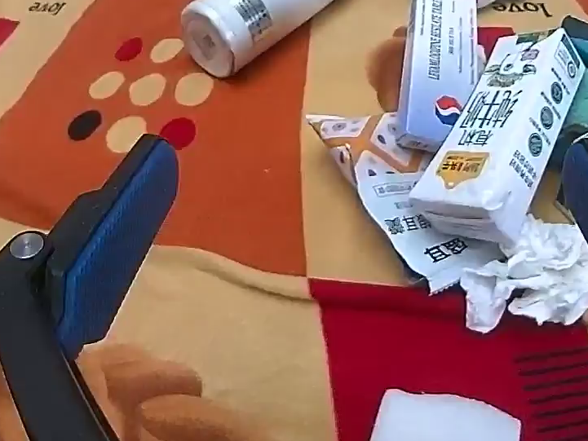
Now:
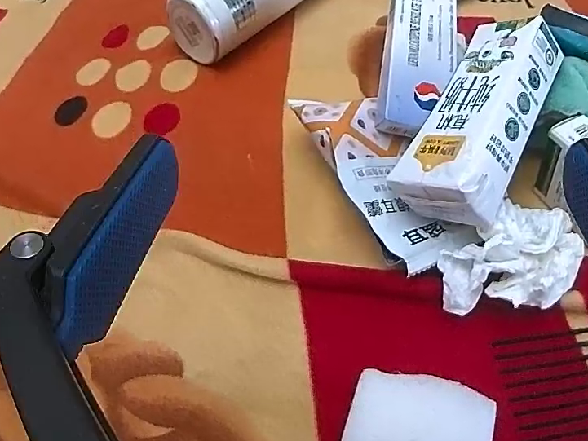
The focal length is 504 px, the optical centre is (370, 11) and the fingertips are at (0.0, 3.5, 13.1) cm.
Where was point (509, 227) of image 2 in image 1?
[533, 243]
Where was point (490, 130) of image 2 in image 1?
[513, 145]
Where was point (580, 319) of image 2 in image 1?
out of view
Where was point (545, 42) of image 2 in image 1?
[566, 55]
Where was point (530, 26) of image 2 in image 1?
[552, 39]
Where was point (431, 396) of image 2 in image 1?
[454, 415]
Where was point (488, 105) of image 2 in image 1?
[511, 120]
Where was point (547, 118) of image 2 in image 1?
[570, 132]
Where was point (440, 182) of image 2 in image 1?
[463, 199]
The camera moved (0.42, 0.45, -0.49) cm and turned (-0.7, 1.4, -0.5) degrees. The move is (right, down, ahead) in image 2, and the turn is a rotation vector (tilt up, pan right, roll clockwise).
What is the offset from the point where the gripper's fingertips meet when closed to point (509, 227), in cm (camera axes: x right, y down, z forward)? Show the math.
In image 1: (533, 243)
Lens distortion: too large to triangulate
Depth ≈ 22.1 cm
Right of the camera ≈ 6.7 cm
Down from the camera ≈ 10.5 cm
From the fingertips = (right, down, depth) - fingertips = (6.7, 10.5, 22.1) - (0.0, 3.5, 13.1) = (6.7, 7.0, 9.0) cm
Between the fingers? no
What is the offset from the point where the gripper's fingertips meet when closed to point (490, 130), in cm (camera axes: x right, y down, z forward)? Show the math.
In image 1: (513, 145)
Lens distortion: too large to triangulate
Depth ≈ 22.8 cm
Right of the camera ≈ 5.6 cm
Down from the camera ≈ 5.6 cm
From the fingertips = (right, down, depth) - fingertips = (5.6, 5.6, 22.8) - (0.0, 3.5, 13.1) = (5.6, 2.1, 9.7) cm
Between the fingers? no
